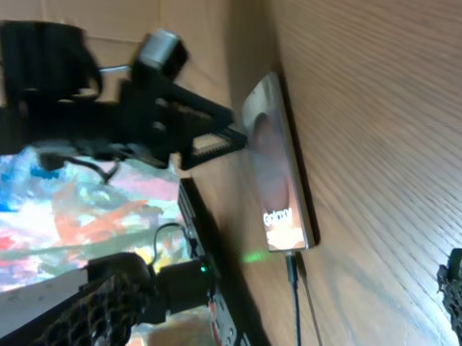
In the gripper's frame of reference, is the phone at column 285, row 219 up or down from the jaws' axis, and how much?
Go 8.2 centimeters down.
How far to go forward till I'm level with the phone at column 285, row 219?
Something like 16.1 centimeters.
